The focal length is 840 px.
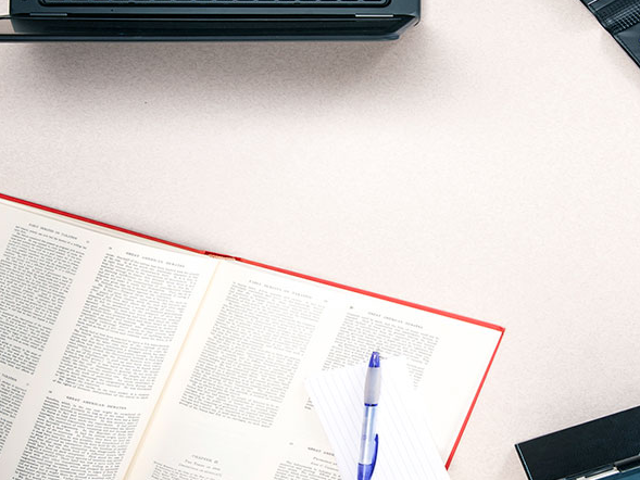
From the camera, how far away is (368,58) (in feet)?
2.91

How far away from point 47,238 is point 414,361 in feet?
1.32

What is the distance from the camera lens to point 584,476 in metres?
0.63

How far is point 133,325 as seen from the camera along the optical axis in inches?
35.3

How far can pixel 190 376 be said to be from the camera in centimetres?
90

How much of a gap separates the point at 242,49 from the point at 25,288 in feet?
1.10

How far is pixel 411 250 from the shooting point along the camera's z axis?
0.87 meters

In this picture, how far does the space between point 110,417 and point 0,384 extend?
12 centimetres

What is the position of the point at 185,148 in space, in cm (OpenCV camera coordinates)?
(-14, -10, 92)

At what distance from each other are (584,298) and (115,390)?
0.48 metres

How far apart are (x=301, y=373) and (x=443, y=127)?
11.5 inches

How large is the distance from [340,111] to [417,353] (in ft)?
0.87

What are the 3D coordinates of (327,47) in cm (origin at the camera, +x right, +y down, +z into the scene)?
(1, -21, 90)

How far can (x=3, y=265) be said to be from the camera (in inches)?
37.0

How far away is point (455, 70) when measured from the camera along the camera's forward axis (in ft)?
2.83

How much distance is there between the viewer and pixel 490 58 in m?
0.86

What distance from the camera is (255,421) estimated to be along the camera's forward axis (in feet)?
2.90

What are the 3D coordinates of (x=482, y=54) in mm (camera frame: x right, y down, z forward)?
(170, -194, 857)
